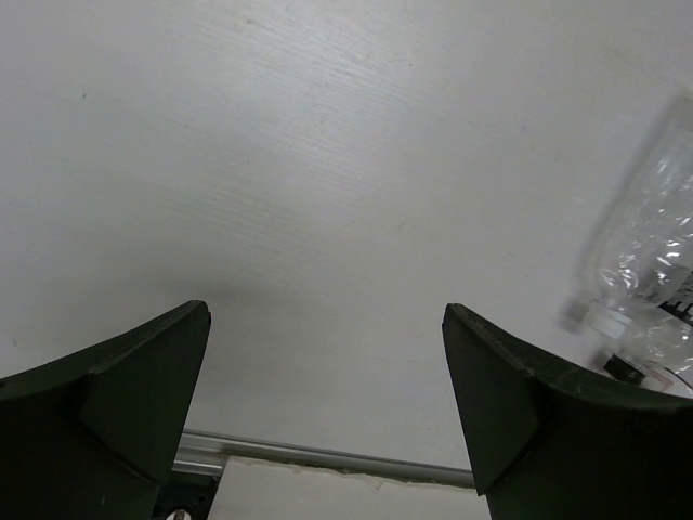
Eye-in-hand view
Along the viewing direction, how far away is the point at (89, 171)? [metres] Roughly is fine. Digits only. 0.27
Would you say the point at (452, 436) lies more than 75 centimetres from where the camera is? No
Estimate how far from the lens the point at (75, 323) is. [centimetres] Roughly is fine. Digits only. 29
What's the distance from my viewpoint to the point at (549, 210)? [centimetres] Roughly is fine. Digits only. 35
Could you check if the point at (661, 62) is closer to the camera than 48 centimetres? Yes
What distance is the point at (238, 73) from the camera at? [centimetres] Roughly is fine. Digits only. 27
